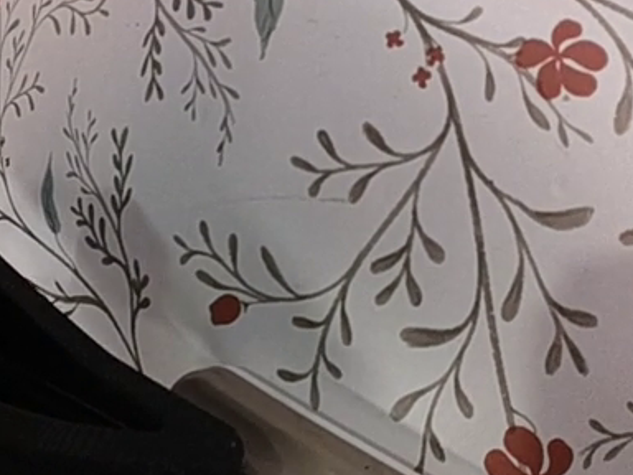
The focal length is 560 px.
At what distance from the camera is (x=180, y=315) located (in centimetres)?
14.1

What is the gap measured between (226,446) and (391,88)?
0.075m

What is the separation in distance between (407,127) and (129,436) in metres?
0.076

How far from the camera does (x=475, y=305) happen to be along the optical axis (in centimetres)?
9.9

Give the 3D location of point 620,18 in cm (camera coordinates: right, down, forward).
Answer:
(5.3, -3.9, 8.4)

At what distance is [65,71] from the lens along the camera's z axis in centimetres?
17.7

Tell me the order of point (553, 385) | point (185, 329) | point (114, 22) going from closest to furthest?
point (553, 385), point (185, 329), point (114, 22)

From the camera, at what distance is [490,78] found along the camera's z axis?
0.098 meters

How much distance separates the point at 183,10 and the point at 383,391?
0.363ft

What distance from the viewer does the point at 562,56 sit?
0.295 feet

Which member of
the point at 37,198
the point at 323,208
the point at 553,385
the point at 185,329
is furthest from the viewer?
the point at 37,198

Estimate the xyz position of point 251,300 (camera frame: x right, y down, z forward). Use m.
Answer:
(-0.015, 0.014, 0.128)

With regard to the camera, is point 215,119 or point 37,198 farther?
point 37,198

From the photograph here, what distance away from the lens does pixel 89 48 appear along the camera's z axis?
0.169 m

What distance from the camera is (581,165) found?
0.088 metres

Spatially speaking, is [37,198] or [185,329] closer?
[185,329]

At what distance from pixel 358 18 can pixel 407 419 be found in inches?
3.24

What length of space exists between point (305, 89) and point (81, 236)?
9.2cm

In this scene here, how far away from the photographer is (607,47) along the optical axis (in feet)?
0.280

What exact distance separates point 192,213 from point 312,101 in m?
0.043

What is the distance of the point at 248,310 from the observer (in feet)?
0.421

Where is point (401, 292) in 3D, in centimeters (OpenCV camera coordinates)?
(1.6, 1.0, 10.7)
